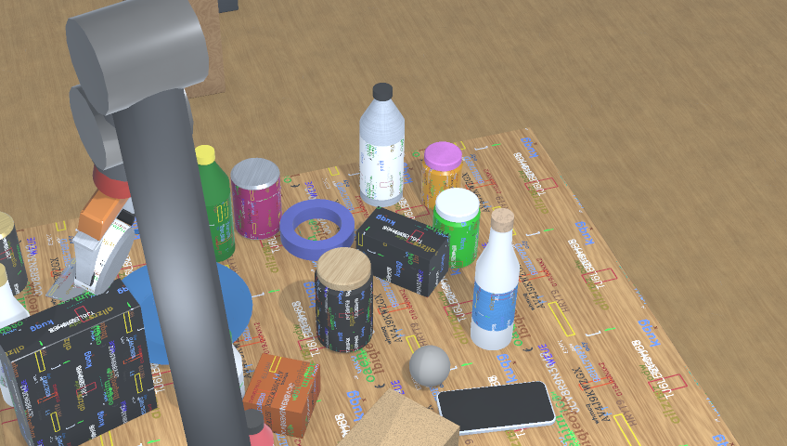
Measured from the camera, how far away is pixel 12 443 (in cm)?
170.2

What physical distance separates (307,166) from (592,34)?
1.008m

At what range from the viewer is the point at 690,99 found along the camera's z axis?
354.2 centimetres

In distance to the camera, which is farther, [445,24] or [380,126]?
[445,24]

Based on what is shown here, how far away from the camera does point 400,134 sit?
1.977 meters

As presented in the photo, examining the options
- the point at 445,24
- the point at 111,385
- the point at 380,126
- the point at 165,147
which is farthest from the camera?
the point at 445,24

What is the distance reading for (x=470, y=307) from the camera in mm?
1899

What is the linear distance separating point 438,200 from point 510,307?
0.214 meters

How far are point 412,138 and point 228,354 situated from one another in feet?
7.227

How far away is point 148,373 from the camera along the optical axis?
169.7cm

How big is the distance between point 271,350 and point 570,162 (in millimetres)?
1668

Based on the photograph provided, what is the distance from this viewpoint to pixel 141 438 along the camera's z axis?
171.2 cm

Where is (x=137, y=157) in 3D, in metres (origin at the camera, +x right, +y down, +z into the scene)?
(-0.215, -0.055, 1.086)

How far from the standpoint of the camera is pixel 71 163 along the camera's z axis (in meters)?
3.302

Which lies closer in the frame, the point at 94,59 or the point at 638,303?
the point at 94,59

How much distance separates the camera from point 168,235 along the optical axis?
1.128m

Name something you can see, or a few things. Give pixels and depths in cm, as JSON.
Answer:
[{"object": "box", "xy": [405, 250], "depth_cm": 187.3}, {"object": "can", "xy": [256, 198], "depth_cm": 193.5}]

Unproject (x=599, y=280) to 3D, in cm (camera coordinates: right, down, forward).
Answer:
(30.9, 8.6, 194.5)
